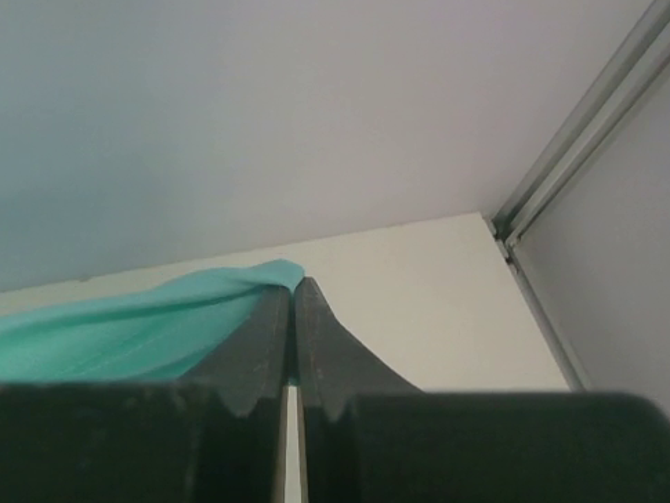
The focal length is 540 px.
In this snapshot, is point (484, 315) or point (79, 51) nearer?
point (79, 51)

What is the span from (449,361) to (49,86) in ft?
1.253

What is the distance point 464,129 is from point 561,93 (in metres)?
0.082

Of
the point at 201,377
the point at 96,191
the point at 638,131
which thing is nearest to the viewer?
the point at 201,377

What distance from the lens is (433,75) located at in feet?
1.231

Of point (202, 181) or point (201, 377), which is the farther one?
point (202, 181)

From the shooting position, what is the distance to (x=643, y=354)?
476 millimetres

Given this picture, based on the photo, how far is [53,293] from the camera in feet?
1.510

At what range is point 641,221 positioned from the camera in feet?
1.477

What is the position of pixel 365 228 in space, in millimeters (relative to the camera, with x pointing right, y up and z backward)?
(30, 23, -547)

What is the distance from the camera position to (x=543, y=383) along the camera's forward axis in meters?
0.494

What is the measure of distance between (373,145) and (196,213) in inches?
6.07

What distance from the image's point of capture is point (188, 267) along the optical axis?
0.496m

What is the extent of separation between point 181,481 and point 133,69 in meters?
0.306

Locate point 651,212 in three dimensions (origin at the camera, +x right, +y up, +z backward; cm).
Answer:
(24.9, 3.2, -44.0)

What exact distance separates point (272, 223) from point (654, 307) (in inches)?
12.78

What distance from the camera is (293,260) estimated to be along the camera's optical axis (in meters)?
0.518

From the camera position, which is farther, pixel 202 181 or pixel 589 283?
pixel 589 283

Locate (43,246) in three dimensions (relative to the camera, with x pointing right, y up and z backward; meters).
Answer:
(-0.233, 0.004, -0.414)

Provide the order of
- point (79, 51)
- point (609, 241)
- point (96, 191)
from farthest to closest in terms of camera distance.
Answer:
1. point (609, 241)
2. point (96, 191)
3. point (79, 51)

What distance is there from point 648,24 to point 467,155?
16.1cm

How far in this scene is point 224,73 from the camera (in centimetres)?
31.7

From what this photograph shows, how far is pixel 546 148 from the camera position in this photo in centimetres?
51.1
